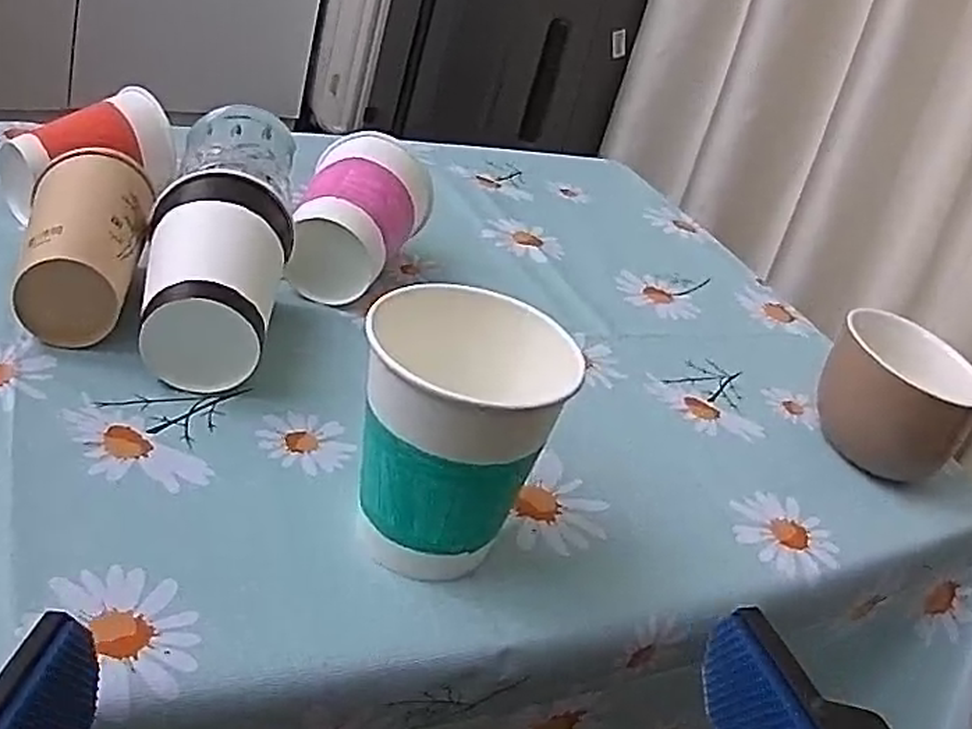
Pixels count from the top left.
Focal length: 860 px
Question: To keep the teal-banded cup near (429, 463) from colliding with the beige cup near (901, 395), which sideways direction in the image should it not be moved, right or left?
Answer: right

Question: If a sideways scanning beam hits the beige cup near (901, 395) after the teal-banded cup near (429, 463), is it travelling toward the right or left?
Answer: right

